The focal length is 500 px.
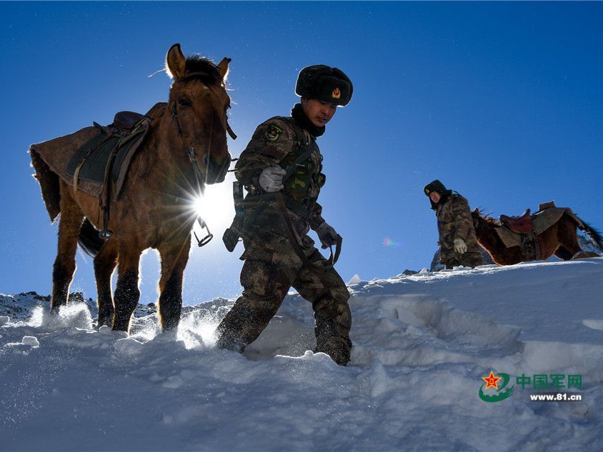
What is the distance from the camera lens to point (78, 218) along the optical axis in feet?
20.0

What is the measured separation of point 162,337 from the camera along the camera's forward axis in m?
3.16

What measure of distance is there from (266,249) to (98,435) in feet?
6.01

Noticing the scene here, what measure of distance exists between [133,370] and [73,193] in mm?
3972

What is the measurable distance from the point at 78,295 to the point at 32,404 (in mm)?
4742

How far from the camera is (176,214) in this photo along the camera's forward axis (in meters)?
4.47

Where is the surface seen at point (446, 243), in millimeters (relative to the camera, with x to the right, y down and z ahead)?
(2942, 363, 10278)

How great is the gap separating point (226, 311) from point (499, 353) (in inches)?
108

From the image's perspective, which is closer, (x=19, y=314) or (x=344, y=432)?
(x=344, y=432)

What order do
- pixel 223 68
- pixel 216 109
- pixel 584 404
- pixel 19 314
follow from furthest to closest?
pixel 19 314, pixel 223 68, pixel 216 109, pixel 584 404

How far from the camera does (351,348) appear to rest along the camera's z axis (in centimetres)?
359

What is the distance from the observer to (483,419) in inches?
87.8

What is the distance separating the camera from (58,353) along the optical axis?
2810mm

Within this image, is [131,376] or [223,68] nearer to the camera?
[131,376]

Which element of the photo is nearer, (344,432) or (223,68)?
(344,432)

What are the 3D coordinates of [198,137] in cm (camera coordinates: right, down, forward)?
(-83, -71, 405)

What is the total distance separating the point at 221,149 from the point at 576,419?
2.92 metres

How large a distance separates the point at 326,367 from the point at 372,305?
2.29 meters

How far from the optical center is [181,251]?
15.0 ft

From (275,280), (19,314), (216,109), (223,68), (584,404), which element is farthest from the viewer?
(19,314)

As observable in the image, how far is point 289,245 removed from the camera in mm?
3578

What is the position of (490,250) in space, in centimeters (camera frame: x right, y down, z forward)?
(425, 56, 1137)

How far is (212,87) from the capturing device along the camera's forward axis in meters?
4.30
